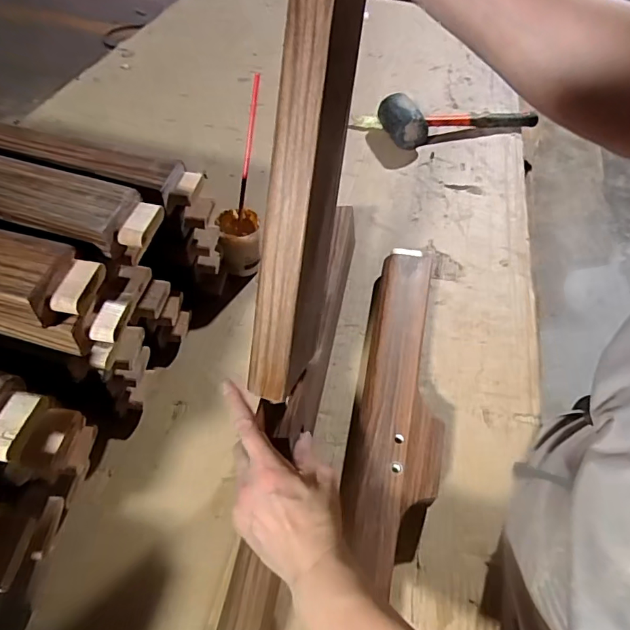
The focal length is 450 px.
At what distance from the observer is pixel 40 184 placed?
392 millimetres

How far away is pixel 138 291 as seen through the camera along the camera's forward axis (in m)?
0.461

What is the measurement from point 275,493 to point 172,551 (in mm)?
157

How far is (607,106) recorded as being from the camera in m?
0.353

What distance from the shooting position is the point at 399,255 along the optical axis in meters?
0.668

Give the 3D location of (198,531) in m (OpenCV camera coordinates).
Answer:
(-0.115, 0.215, 0.448)

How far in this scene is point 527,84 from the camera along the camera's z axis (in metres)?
0.375

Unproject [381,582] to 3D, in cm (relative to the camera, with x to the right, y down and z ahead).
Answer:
(5.8, 23.3, 39.5)

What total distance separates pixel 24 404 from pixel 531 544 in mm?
402

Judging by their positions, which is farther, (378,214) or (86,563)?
(378,214)

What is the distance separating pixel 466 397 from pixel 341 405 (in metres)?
0.156

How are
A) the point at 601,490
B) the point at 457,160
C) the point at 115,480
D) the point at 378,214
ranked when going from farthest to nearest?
the point at 457,160 → the point at 378,214 → the point at 115,480 → the point at 601,490

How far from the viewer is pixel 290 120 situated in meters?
0.342

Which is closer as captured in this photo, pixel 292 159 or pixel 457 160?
pixel 292 159

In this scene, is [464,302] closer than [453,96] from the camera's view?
Yes

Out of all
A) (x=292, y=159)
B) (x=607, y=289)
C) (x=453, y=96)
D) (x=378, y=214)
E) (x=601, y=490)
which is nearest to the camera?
(x=601, y=490)

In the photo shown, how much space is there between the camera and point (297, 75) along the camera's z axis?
0.336 m

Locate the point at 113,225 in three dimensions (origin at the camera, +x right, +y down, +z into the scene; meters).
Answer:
(-0.168, -0.074, 0.377)

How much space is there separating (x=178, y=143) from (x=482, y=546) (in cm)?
85.3

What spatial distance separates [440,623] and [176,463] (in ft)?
0.980

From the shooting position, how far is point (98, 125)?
90.2 cm

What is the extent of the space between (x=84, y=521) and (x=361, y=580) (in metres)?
0.291

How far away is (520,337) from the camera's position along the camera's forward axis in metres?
0.627
